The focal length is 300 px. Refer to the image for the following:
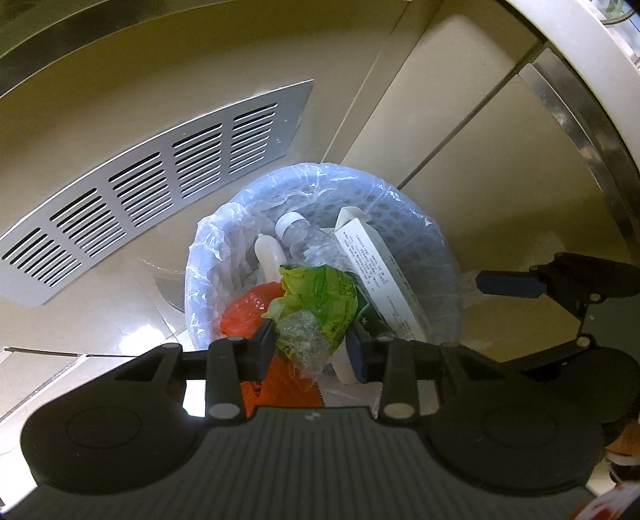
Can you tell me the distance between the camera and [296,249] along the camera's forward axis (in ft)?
0.834

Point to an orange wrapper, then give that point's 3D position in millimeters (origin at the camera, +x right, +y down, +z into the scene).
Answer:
[244, 312], at (-47, 40, 202)

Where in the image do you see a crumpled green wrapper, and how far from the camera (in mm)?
[320,303], 148 mm

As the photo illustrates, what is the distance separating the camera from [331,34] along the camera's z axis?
0.128m

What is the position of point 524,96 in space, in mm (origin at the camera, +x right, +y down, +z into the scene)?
(145, -108, 140)

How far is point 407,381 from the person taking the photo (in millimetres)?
74

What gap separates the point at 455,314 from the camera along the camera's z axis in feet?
0.828

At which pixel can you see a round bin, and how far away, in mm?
[435,244], 273 mm

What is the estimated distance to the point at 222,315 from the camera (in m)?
0.213

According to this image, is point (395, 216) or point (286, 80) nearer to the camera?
point (286, 80)

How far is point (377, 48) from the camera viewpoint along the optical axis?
0.531 ft

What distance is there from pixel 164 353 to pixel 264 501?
0.213ft

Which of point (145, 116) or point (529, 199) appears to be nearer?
point (145, 116)

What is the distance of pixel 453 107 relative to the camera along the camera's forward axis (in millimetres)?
193

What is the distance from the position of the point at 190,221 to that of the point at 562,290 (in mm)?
266

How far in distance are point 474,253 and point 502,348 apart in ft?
0.376

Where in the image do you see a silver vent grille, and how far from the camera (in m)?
(152, 192), 0.154 m

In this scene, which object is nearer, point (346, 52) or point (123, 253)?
point (346, 52)

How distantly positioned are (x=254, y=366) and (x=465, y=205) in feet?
0.742

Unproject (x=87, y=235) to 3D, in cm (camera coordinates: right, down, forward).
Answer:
(-13.1, -1.2, 13.8)

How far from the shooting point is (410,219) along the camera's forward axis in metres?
0.280
